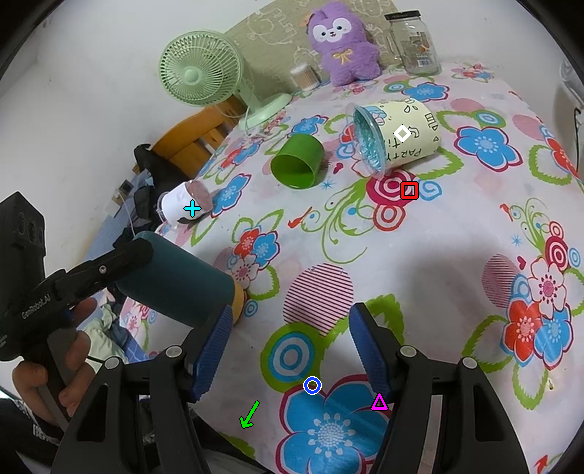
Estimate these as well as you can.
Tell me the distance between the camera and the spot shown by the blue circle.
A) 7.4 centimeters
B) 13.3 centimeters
B
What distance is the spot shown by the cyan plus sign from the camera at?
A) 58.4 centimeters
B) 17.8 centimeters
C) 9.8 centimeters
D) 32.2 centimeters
D
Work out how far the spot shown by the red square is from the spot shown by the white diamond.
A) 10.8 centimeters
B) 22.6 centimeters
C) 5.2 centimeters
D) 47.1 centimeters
C
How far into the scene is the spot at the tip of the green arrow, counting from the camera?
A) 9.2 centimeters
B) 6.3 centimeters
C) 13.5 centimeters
C
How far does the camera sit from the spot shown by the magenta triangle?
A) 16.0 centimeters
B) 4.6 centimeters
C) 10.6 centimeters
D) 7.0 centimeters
C
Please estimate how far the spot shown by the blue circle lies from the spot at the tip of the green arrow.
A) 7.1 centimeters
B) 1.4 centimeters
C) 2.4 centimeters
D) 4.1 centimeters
A
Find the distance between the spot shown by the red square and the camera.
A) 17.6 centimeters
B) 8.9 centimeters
A
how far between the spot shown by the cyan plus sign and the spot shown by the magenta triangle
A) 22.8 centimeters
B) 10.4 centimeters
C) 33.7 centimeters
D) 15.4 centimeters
C
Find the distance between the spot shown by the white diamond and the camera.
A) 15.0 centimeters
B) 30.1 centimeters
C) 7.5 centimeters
A
